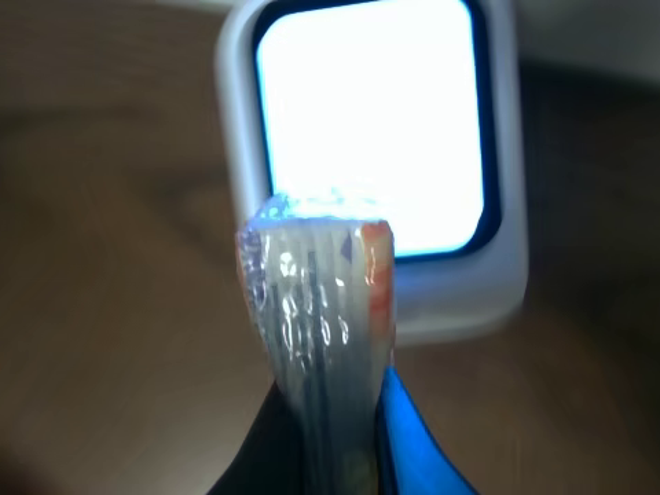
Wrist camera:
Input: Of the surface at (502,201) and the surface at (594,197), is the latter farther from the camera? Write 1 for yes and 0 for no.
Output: 1
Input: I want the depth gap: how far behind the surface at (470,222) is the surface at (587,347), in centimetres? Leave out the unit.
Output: 5.2
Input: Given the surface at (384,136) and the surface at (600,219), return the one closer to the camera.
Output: surface at (384,136)
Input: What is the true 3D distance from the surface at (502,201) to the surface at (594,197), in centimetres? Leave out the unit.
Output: 9.2
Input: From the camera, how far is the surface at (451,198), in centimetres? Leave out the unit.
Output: 13.6
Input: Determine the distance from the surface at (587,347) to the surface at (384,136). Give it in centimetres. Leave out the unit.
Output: 13.1
